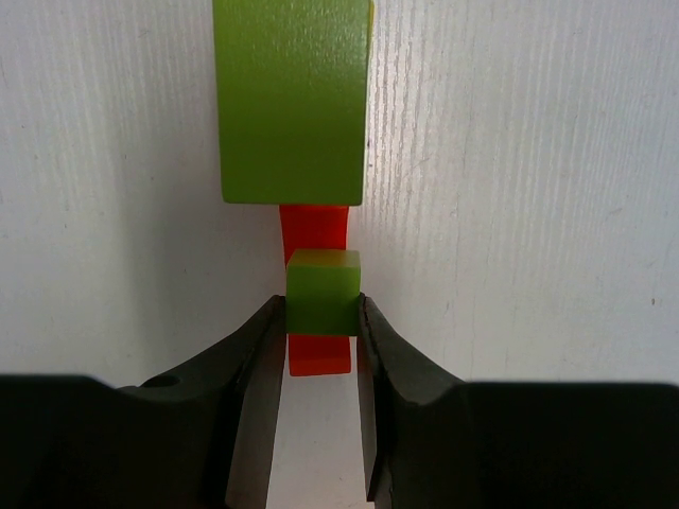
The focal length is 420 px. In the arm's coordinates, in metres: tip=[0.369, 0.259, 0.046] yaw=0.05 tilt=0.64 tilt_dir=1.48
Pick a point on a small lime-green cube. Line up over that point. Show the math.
Small lime-green cube: pixel (324, 290)
Where the gripper would land: (322, 307)
Offset right in the picture ~ 0.000 m
Offset up in the picture ~ 0.009 m
Picture right, in the arm's axes = (cos(yaw), sin(yaw)) = (cos(0.05), sin(0.05)) = (0.999, 0.050)
Picture up, in the arm's axes = (-sin(yaw), cos(yaw)) = (-0.050, 0.999)
Move = offset right * picture right + offset up * picture up = 0.000 * (0.999, 0.050) + 0.009 * (-0.050, 0.999) = (0.000, 0.009) m
Target = tip + move = (0.369, 0.259) + (0.000, 0.009) = (0.369, 0.268) m
Length of the move = sqrt(0.000**2 + 0.009**2) = 0.009 m
Already lined up (within 0.02 m)? 0.009 < 0.02, so yes
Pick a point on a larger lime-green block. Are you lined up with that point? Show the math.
Larger lime-green block: pixel (292, 101)
Where the gripper would land: (322, 307)
Offset right in the picture ~ -0.009 m
Offset up in the picture ~ 0.062 m
Picture right, in the arm's axes = (cos(yaw), sin(yaw)) = (cos(0.05), sin(0.05)) = (0.999, 0.050)
Picture up, in the arm's axes = (-sin(yaw), cos(yaw)) = (-0.050, 0.999)
Move = offset right * picture right + offset up * picture up = -0.009 * (0.999, 0.050) + 0.062 * (-0.050, 0.999) = (-0.012, 0.061) m
Target = tip + move = (0.369, 0.259) + (-0.012, 0.061) = (0.357, 0.320) m
Length of the move = sqrt((-0.012)**2 + 0.061**2) = 0.062 m
Lined up (within 0.02 m)? 0.062 >= 0.02, so no
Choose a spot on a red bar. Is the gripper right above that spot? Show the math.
Red bar: pixel (319, 355)
Where the gripper would land: (322, 307)
Offset right in the picture ~ 0.000 m
Offset up in the picture ~ -0.025 m
Picture right, in the arm's axes = (cos(yaw), sin(yaw)) = (cos(0.05), sin(0.05)) = (0.999, 0.050)
Picture up, in the arm's axes = (-sin(yaw), cos(yaw)) = (-0.050, 0.999)
Move = offset right * picture right + offset up * picture up = 0.000 * (0.999, 0.050) + (-0.025) * (-0.050, 0.999) = (0.001, -0.025) m
Target = tip + move = (0.369, 0.259) + (0.001, -0.025) = (0.370, 0.234) m
Length of the move = sqrt(0.001**2 + (-0.025)**2) = 0.025 m
Lined up (within 0.02 m)? 0.025 >= 0.02, so no
